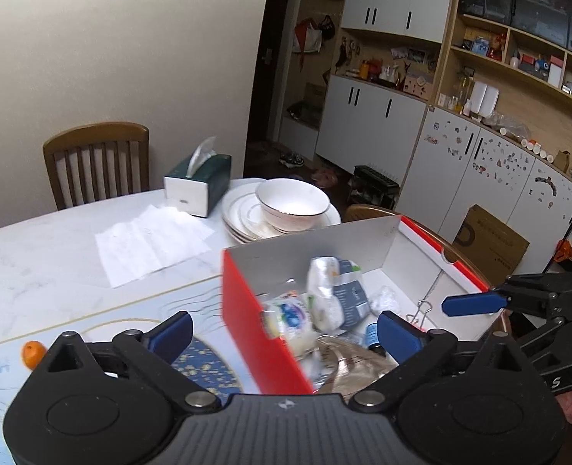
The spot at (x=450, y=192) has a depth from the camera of 168.6 centimetres.
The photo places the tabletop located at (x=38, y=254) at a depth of 35.6 centimetres.
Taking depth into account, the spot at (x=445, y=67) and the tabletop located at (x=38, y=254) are 224.0 centimetres apart.
